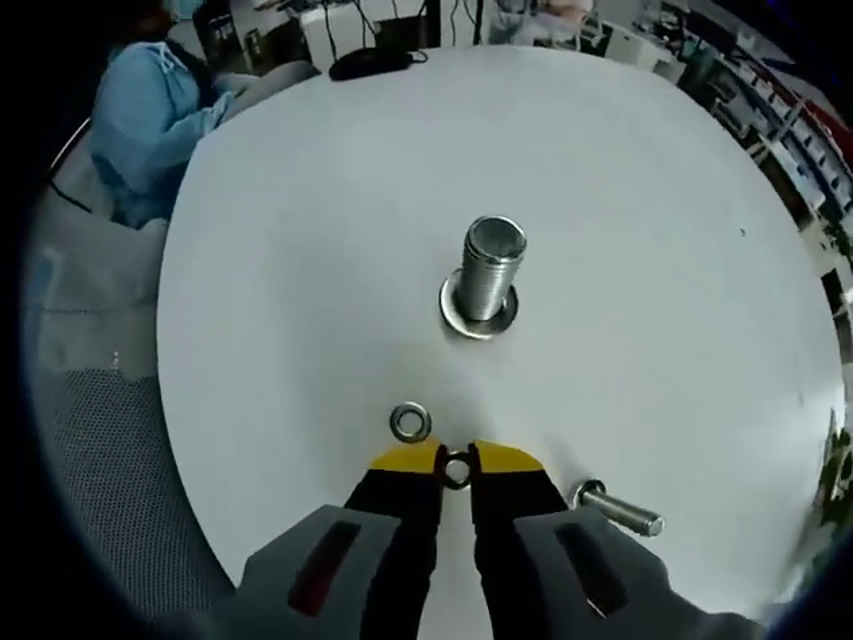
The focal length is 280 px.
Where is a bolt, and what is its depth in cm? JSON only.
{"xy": [616, 508], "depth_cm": 7.8}
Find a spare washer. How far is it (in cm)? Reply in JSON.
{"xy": [411, 424], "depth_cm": 12.4}
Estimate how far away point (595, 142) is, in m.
0.205
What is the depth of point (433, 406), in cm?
12.7
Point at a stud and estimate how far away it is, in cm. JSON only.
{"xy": [487, 270], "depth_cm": 8.7}
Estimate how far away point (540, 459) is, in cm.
11.9
